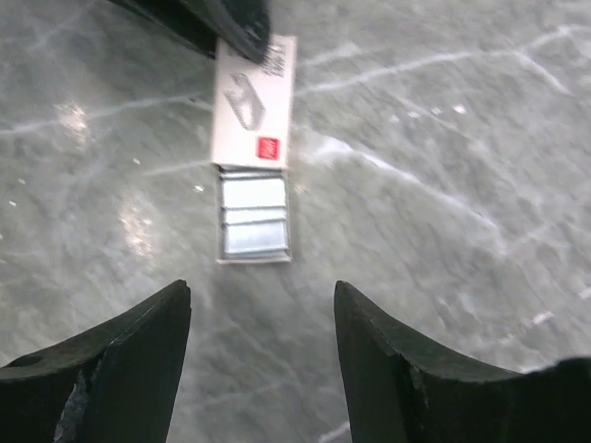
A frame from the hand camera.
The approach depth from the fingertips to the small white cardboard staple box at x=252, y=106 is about 6.3 cm.
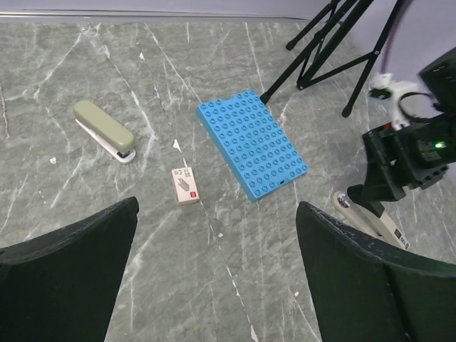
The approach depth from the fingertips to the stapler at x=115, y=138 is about 19.1 cm.
